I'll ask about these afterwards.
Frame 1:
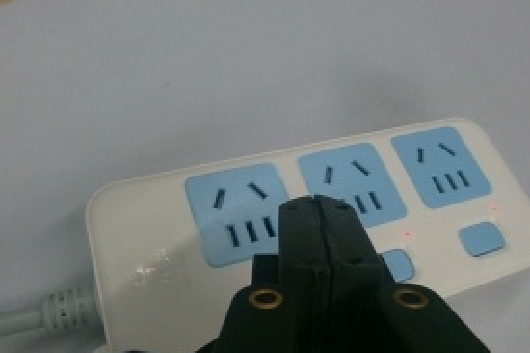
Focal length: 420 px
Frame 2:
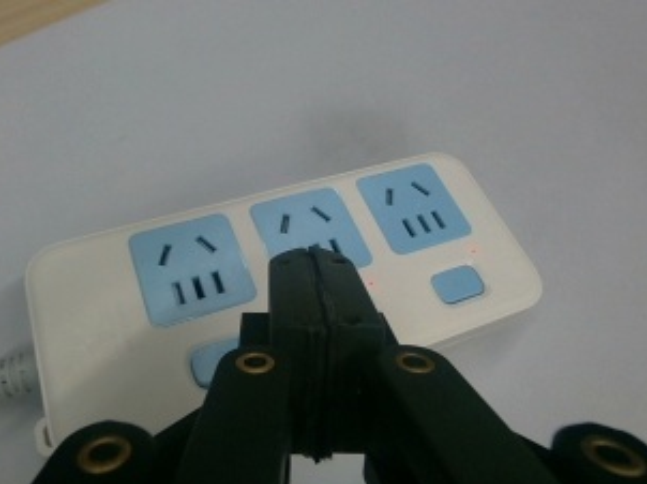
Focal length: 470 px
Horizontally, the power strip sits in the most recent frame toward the left.
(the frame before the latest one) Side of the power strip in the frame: left.
